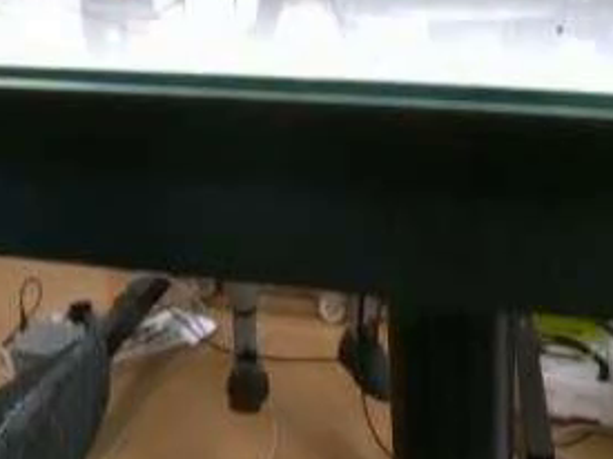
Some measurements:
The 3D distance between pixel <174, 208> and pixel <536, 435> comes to 1.17 metres.
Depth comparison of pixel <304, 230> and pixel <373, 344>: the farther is pixel <373, 344>.
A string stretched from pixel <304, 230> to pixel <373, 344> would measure 1.20 metres.
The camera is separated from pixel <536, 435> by 1.24 metres.
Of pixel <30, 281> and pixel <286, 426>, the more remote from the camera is pixel <30, 281>.
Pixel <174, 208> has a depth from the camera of 0.20 metres.
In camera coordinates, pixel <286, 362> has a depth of 1.81 metres.
